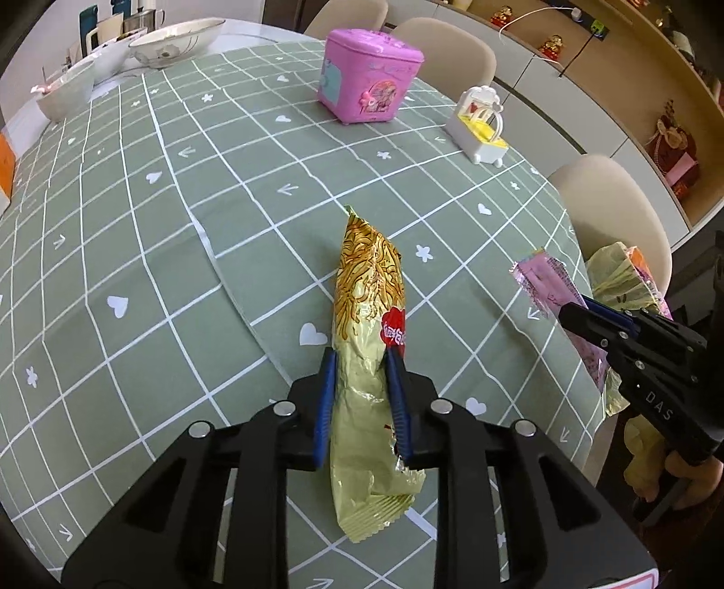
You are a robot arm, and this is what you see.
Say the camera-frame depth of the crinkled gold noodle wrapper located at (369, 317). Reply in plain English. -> 12.0 cm or so.
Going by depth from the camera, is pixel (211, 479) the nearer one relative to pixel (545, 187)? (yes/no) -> yes
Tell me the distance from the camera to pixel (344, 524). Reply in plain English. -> I'd say 8.8 cm.
